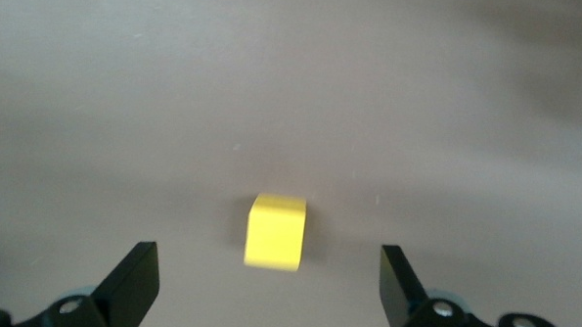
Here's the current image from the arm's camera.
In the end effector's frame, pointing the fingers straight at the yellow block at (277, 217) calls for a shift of 0.6 centimetres left and 4.8 centimetres down.
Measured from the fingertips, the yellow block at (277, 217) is 16.8 centimetres away.
